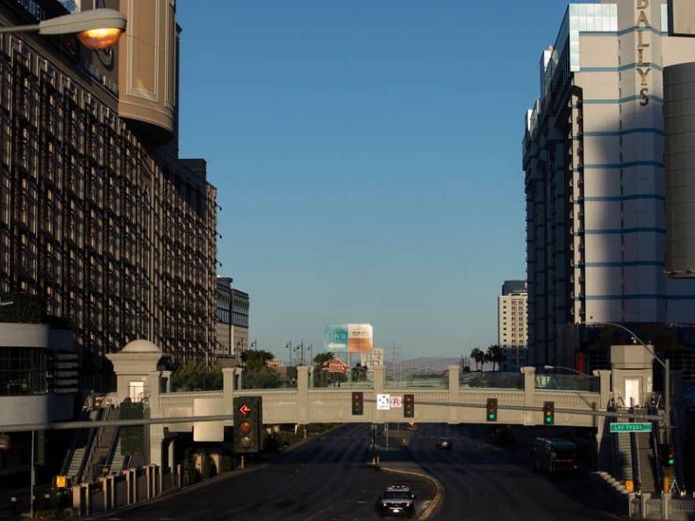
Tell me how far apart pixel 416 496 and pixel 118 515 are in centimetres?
1991

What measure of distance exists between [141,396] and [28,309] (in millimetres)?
11245

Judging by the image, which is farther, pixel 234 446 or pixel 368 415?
pixel 368 415

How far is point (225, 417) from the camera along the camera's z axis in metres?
31.8

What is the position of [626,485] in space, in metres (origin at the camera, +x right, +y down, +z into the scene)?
(15.75, 12.72, 58.95)

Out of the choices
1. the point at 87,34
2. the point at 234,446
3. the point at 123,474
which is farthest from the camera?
the point at 123,474

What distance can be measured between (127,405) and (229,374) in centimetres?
697

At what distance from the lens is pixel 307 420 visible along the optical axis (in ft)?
231

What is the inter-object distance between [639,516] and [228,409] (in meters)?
27.8

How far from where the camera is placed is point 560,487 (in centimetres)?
7523

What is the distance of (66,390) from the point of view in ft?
233

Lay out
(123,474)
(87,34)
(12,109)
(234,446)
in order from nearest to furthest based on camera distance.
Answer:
(87,34), (234,446), (123,474), (12,109)

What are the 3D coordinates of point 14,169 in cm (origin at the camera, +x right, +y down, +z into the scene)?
(-2504, -683, 7939)

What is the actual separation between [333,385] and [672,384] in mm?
22637

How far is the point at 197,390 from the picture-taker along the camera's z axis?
72.9 m

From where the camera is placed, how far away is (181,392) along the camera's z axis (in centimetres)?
7176

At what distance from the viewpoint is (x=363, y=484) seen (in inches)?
3095

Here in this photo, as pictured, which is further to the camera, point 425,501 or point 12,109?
point 12,109

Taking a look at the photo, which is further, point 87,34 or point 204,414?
point 204,414

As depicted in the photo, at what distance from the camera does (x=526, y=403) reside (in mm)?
68756

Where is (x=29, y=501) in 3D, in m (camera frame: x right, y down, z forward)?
(-18.96, 14.37, 62.85)

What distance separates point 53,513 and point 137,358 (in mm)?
18900

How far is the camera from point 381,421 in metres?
68.2
